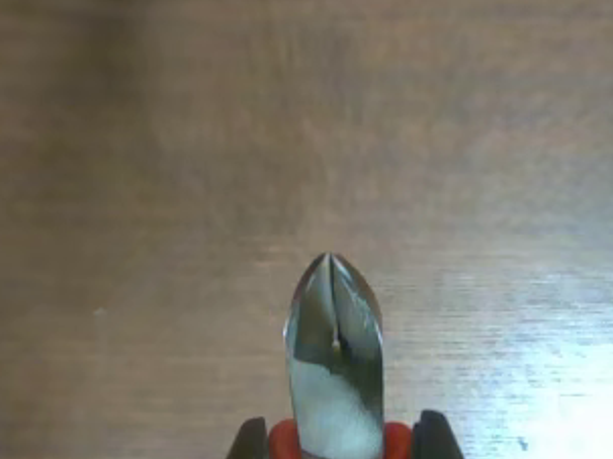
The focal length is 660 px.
* **camera range to the spot at column 433, row 79:** 17.6 cm
* **distance from camera to the spot at column 292, row 81:** 17.9 cm
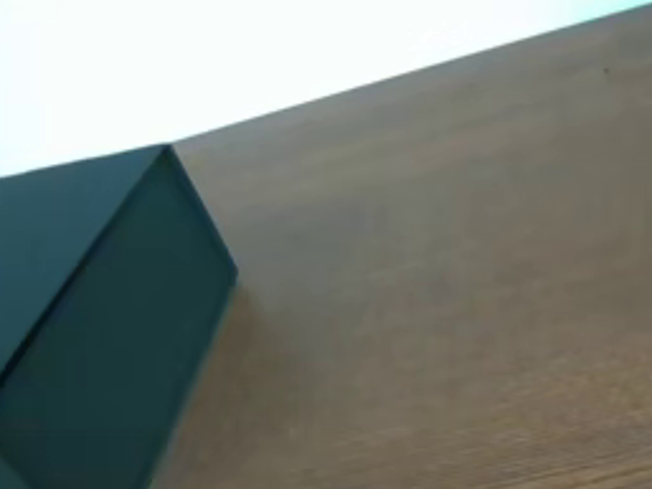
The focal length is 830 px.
* **camera range to the spot at column 145, row 320:** 37.8 cm
* **distance from camera to the spot at column 386, row 46:** 60.6 cm
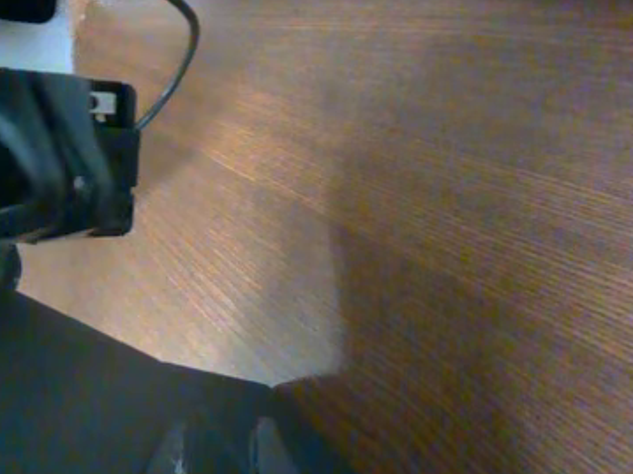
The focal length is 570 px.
* **camera range to the spot at column 113, row 4:** 76.3 cm
* **distance from camera to the spot at column 439, row 133:** 32.0 cm
